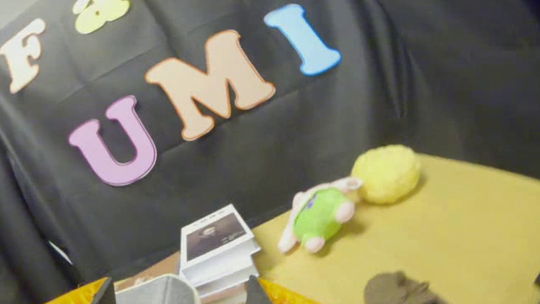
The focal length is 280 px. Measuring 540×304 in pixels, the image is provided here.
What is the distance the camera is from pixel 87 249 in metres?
0.84

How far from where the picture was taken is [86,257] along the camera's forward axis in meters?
0.82

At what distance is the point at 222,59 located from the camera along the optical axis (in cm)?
93.0

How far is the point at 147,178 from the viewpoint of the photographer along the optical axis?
912 millimetres

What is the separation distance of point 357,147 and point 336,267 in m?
0.61

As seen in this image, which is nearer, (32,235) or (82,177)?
(32,235)

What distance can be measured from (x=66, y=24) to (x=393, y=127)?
1.41 meters

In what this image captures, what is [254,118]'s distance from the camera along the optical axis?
0.96 meters

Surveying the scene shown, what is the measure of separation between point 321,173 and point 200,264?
619mm

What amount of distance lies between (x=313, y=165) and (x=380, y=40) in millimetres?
651

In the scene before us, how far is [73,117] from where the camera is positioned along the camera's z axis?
84.7cm

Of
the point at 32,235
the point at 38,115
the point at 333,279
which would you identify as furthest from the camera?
the point at 38,115

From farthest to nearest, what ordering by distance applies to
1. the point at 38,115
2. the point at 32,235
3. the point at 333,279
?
the point at 38,115
the point at 32,235
the point at 333,279

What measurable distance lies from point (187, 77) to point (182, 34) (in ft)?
0.65

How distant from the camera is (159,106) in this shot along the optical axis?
907 millimetres

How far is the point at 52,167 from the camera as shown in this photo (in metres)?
0.83

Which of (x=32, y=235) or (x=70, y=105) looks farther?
(x=70, y=105)

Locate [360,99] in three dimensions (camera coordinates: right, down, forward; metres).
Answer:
(0.344, -0.219, 0.972)

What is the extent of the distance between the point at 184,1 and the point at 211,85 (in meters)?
0.42

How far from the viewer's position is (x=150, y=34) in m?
0.88

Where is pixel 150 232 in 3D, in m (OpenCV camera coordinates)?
(-0.434, 0.346, 0.912)

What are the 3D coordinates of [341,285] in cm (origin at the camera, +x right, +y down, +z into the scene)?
(14.0, 25.1, 41.7)

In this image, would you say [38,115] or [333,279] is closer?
[333,279]
